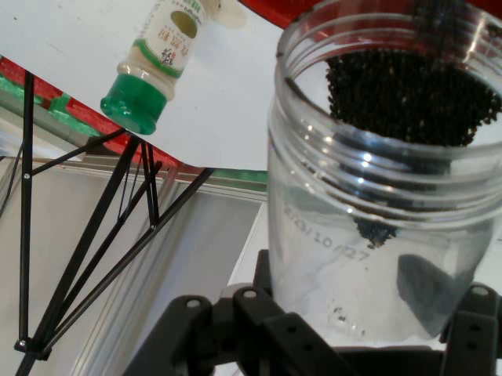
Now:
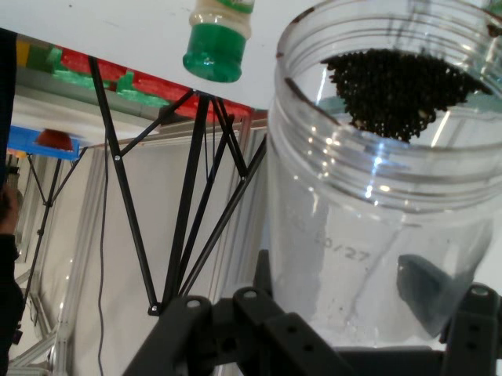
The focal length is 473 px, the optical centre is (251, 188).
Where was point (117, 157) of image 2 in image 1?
[26, 176]
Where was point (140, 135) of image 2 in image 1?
[59, 158]
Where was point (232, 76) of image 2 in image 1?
[147, 130]
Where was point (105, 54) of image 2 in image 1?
[41, 72]
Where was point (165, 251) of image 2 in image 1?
[55, 283]
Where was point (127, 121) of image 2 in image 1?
[50, 140]
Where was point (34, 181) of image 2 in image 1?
out of view
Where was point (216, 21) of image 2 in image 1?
[142, 76]
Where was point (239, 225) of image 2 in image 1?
[139, 273]
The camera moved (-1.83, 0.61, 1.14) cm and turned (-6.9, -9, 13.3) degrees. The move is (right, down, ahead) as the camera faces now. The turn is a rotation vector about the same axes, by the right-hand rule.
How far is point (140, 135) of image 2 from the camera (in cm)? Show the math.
Same point in image 1: (59, 158)
Lens distortion: small
Without the rotation = (59, 158) rotated by (6.9, 9, -13.3) degrees = (131, 139)
Shift in x = 131 - 140 = -9 px, too small to triangulate
Depth ~ 84.3 cm
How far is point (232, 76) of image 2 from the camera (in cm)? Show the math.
Same point in image 1: (147, 130)
Lens distortion: small
Without the rotation = (147, 130) rotated by (6.9, 9, -13.3) degrees = (204, 91)
Shift in x = 204 - 232 = -28 px
Pixels from centre = 204 - 251 = -47 px
Depth = (focal length * move right - pixels from centre * move ahead) / shift = (473 * (-1.83) - (-47) * 1.14) / (-28) = (-865.59 - (-53.58)) / (-28) = -812.01 / (-28) = 29.0 cm
